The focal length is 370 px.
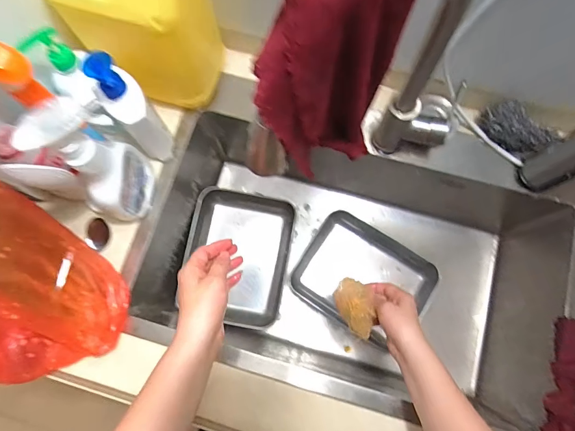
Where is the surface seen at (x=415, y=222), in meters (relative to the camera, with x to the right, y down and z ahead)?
(0.273, 0.016, 0.791)

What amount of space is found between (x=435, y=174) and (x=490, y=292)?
30.1 centimetres

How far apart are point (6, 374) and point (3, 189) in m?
0.24

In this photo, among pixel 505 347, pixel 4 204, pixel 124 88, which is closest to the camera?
pixel 4 204

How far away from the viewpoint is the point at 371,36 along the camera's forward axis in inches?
10.96

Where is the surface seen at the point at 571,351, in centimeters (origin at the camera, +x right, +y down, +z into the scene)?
(40.3, 19.3, 52.7)

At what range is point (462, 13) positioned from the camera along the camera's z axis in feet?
1.09

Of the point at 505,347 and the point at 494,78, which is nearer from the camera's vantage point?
the point at 494,78

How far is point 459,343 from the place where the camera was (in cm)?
72.4

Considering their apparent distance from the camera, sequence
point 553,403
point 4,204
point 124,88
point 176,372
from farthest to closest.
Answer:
1. point 553,403
2. point 124,88
3. point 4,204
4. point 176,372

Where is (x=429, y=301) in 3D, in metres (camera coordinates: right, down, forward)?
(0.281, 0.171, 0.736)

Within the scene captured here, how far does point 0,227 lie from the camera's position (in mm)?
405

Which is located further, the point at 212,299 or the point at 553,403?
the point at 553,403

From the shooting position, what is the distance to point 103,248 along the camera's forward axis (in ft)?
1.86

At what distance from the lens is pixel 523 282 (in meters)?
0.66

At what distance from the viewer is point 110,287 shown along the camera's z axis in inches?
21.04

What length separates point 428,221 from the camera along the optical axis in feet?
2.59

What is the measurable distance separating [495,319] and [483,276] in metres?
0.08

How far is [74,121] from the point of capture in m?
0.38

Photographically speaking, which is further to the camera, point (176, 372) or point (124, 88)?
point (124, 88)

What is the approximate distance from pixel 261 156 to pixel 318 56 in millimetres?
144

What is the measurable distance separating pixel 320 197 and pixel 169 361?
51.2 centimetres

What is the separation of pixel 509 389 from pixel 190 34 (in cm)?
74.1
